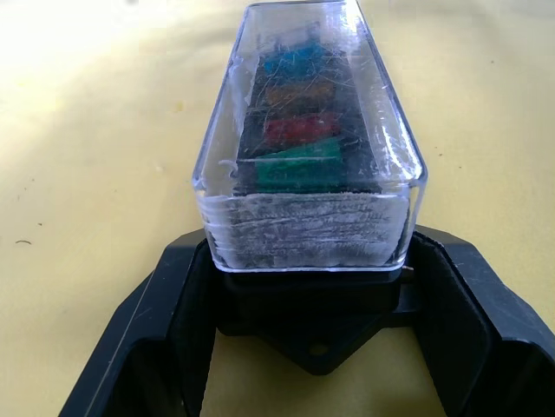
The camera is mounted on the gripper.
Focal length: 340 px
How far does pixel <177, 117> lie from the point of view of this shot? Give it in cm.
16.3 centimetres
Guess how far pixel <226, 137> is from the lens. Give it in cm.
6.7 centimetres
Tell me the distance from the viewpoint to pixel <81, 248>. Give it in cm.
11.3 centimetres
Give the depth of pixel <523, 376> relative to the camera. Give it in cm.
5.5 centimetres
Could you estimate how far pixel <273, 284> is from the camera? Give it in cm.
6.8 centimetres
